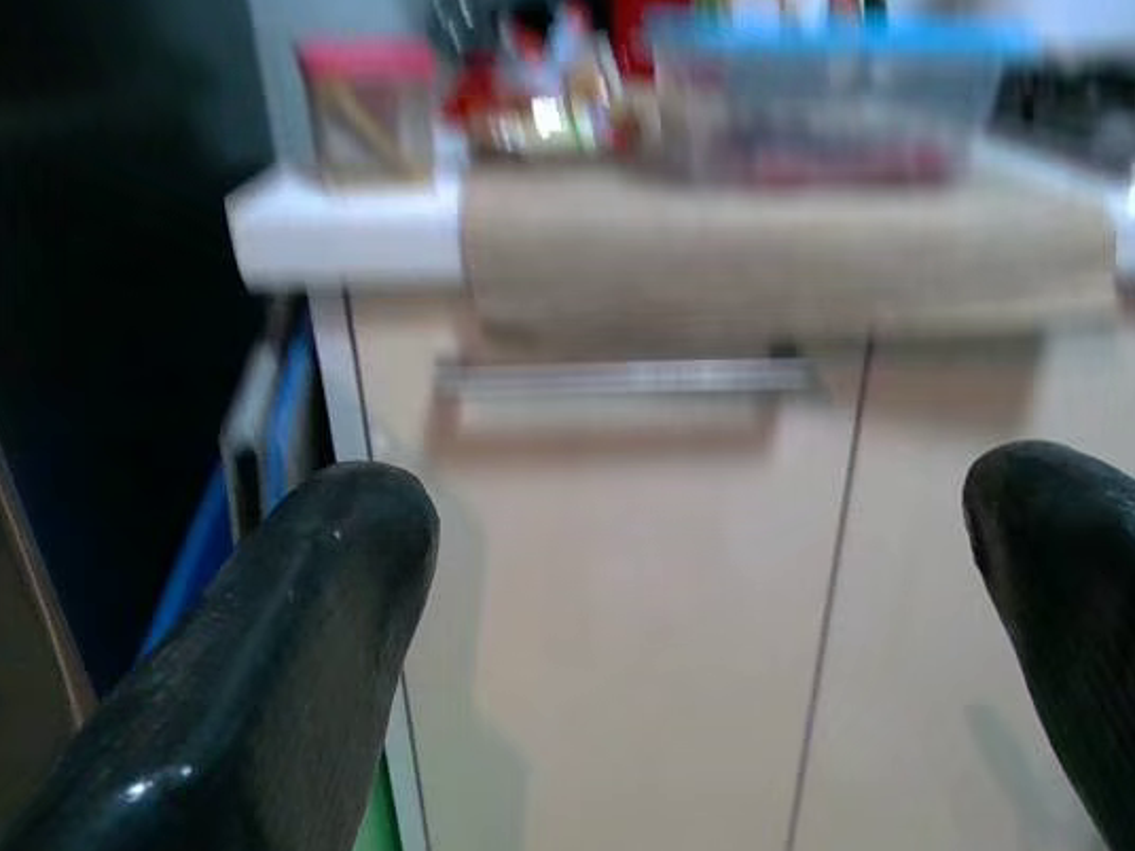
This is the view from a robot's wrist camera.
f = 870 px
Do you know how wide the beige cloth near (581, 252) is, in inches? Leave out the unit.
2.9
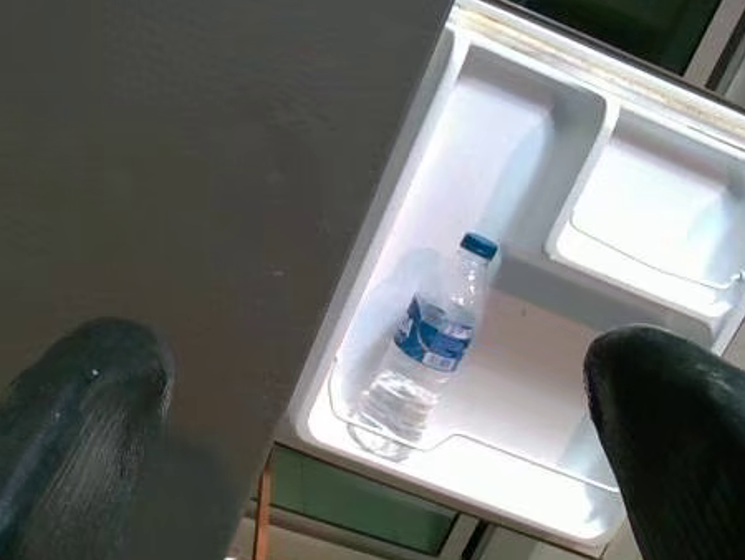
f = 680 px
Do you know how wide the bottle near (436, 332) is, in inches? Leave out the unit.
2.4
